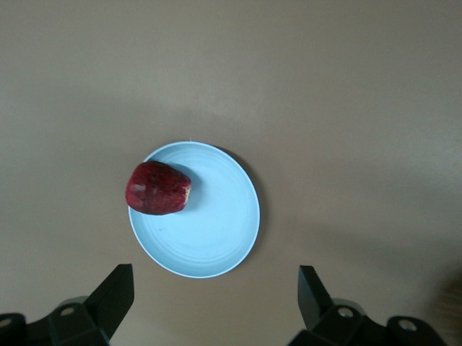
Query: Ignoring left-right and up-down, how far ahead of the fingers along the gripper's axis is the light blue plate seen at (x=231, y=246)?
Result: 0.234 m
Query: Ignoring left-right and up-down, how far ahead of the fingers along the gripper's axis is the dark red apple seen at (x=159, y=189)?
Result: 0.201 m
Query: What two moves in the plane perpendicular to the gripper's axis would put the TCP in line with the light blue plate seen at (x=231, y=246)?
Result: right 0.007 m / down 0.059 m
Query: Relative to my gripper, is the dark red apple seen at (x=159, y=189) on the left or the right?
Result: left
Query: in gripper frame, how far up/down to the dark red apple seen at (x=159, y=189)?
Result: up 0.028 m
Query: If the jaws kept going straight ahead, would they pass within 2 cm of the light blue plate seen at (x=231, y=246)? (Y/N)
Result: N
